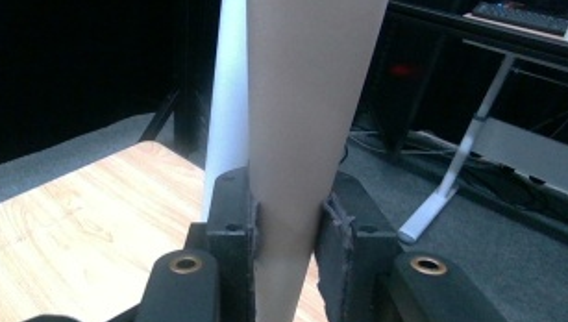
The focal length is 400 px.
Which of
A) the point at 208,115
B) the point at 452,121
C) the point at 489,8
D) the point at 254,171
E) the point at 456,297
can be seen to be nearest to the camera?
the point at 456,297

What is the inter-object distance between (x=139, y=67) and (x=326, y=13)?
143.3 cm

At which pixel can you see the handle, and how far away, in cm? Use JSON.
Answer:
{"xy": [296, 102], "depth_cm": 7.4}

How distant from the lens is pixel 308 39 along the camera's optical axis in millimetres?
67

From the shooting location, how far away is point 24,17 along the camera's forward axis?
102.1 cm

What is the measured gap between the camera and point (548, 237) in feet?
5.119

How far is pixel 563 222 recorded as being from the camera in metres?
1.649

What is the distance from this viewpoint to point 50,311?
385mm

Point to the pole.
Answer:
(226, 74)

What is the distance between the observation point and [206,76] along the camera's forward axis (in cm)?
145.5

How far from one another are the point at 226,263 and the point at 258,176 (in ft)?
0.065

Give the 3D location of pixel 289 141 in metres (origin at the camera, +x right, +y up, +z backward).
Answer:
(0.001, 0.004, -0.078)

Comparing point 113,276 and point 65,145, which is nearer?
point 113,276

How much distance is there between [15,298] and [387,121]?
169.6cm

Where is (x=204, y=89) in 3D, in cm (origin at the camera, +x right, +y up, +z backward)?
(-29.8, 26.4, -149.1)

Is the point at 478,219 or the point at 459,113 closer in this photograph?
the point at 478,219

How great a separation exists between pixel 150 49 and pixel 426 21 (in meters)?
0.882

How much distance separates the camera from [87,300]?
0.405 m

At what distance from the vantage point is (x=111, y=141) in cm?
171.5
